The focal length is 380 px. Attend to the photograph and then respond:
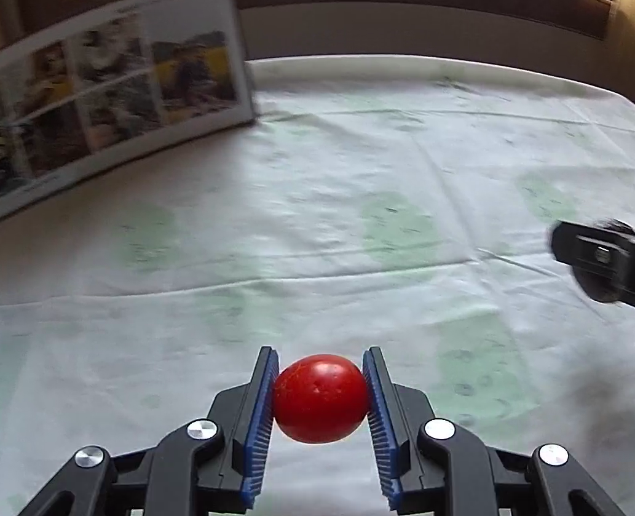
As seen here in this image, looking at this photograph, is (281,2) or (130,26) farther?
(281,2)

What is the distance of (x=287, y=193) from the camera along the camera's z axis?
9.62 inches

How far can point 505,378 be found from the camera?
14.9 cm

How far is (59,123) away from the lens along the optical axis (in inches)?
9.68

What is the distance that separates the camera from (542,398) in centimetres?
14.0

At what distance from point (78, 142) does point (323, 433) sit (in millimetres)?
298

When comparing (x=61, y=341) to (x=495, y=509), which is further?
(x=61, y=341)

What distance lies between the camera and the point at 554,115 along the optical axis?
0.346m

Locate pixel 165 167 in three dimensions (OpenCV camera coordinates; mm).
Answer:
(-120, -72, 278)

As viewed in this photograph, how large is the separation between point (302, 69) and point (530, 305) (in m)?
0.329

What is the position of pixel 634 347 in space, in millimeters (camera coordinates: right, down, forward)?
(175, 49, 150)

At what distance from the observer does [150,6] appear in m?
0.239

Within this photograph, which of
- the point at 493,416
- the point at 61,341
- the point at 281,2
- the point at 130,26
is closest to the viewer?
the point at 493,416

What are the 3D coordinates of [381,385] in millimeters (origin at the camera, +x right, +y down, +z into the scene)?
(17, 34, 95)

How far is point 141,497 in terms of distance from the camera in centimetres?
6.1

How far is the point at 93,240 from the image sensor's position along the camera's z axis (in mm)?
222

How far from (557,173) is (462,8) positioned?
520 mm

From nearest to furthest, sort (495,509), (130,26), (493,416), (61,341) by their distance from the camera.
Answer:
1. (495,509)
2. (493,416)
3. (61,341)
4. (130,26)

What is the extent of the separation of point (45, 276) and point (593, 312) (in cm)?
33.3

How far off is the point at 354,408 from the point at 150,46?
30.5 cm

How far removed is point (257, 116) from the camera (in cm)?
32.7

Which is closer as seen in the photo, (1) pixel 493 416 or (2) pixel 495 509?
(2) pixel 495 509

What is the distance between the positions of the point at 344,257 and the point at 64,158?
9.81 inches
